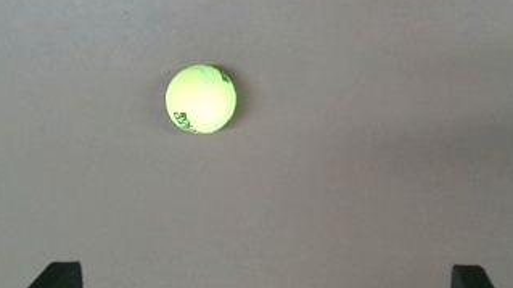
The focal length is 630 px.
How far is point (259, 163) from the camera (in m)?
0.66
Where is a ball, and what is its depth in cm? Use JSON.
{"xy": [201, 94], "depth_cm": 59.6}
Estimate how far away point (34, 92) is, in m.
0.65
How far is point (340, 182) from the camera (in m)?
0.66
